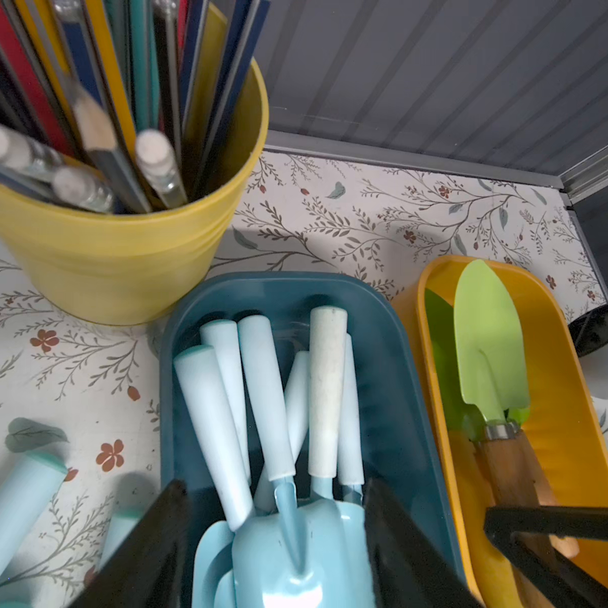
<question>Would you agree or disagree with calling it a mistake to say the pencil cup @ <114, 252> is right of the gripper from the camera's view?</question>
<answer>Agree</answer>
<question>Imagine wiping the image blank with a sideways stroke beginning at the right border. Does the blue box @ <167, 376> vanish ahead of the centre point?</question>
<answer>No</answer>
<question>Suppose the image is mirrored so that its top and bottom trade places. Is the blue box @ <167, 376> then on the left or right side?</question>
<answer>Left</answer>
